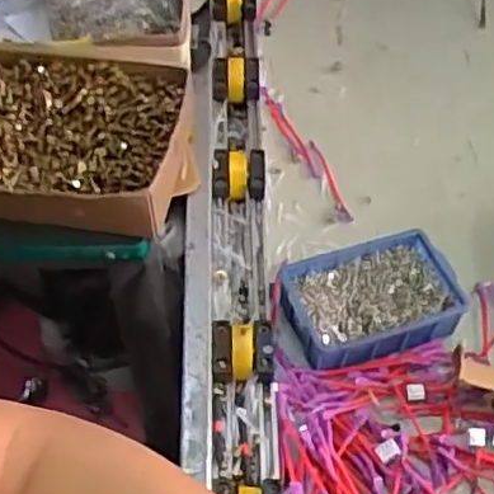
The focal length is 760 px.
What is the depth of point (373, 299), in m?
0.673
